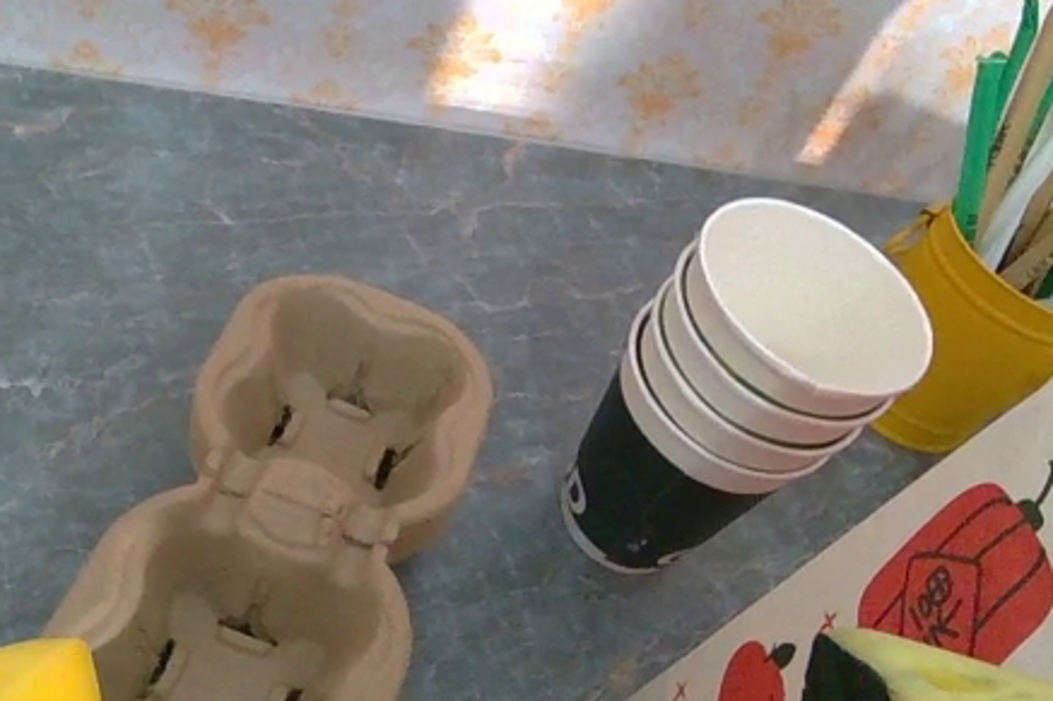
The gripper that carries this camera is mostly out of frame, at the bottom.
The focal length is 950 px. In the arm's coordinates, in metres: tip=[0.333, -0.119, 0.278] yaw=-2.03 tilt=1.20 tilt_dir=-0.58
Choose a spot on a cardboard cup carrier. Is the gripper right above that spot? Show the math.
Cardboard cup carrier: at (280, 574)
Where the gripper would land: below the image
Gap right in the image ≈ 0.005 m
Gap up in the image ≈ 0.114 m
Image right, in the arm's axes = (cos(yaw), sin(yaw)) = (cos(-2.03), sin(-2.03)) = (-0.443, -0.896)
Image up, in the arm's axes = (-sin(yaw), cos(yaw)) = (0.896, -0.443)
Move = gap right × image right + gap up × image up = 0.005 × (-0.443, -0.896) + 0.114 × (0.896, -0.443) = (0.100, -0.055) m
New position = tip + move = (0.333, -0.119) + (0.100, -0.055) = (0.433, -0.174) m
Distance to move = √(0.100² + (-0.055)²) = 0.114 m
Lined up (within 0.02 m)? 0.114 ≥ 0.02, so no
